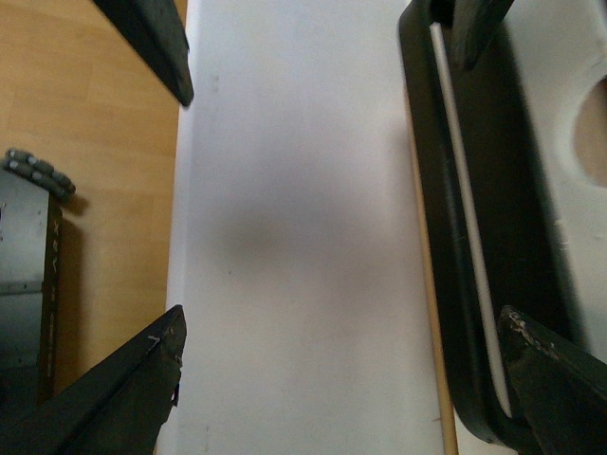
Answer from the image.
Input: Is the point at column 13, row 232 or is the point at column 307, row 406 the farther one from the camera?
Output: point at column 13, row 232
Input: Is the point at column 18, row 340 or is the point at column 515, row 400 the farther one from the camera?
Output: point at column 18, row 340
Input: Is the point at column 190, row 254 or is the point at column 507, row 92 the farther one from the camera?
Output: point at column 190, row 254
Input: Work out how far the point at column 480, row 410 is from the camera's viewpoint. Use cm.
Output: 10.3
